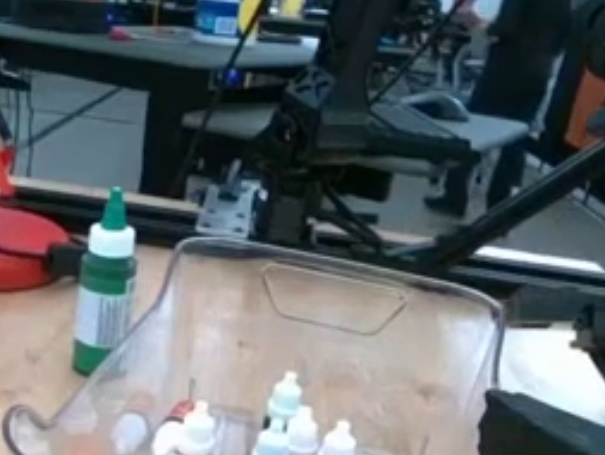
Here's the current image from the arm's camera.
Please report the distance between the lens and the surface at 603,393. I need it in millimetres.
583 millimetres

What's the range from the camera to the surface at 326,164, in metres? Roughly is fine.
0.73 metres

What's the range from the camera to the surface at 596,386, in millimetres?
586 millimetres

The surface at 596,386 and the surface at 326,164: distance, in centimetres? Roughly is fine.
29 centimetres

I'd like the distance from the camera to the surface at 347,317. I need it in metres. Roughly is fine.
0.44 metres

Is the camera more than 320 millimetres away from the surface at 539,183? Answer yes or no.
yes

